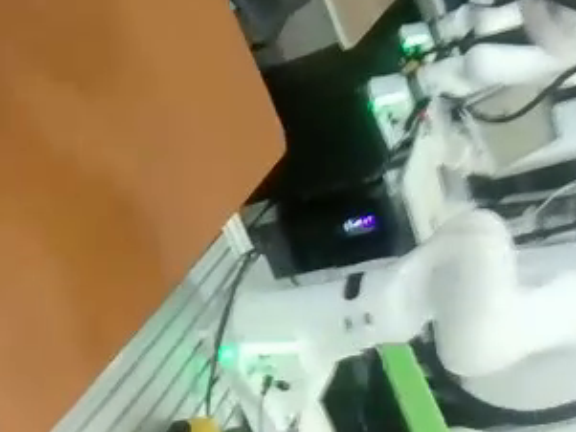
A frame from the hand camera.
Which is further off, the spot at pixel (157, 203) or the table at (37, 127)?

spot at pixel (157, 203)

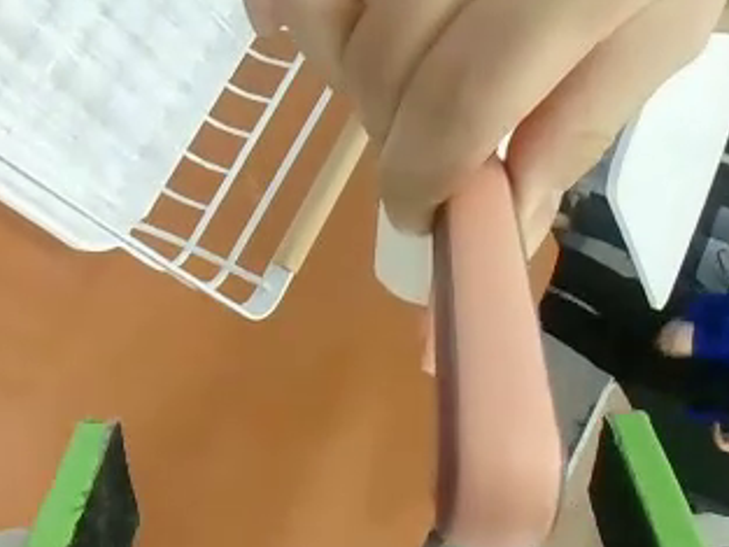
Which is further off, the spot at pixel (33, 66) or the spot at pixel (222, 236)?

spot at pixel (222, 236)

